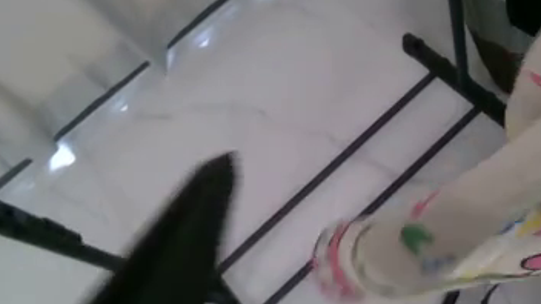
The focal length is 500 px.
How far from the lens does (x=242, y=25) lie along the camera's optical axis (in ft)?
4.516

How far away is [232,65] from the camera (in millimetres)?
1333

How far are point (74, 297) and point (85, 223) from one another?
174mm

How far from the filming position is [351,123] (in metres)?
1.157

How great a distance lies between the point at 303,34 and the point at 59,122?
635 millimetres

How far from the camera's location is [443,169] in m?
1.034

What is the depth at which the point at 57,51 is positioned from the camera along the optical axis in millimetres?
1183

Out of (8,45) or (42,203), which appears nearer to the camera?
(8,45)

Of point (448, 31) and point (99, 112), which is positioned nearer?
point (448, 31)

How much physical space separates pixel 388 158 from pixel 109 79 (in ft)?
2.350

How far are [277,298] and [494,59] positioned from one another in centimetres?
65.1

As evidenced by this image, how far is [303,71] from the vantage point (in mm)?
1258

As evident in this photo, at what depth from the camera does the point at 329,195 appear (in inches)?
43.23

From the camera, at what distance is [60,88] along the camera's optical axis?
1245mm

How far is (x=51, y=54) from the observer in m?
1.174

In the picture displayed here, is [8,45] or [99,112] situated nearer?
[8,45]

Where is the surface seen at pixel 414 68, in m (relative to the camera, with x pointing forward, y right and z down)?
(1.160, 0.340, -0.197)

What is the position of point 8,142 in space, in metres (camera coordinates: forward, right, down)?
(1.237, -0.579, -0.019)

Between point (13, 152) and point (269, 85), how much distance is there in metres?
0.613

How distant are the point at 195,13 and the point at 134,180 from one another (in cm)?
45.9

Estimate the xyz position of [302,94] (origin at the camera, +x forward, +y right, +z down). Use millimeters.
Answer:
(1232, 81, -137)
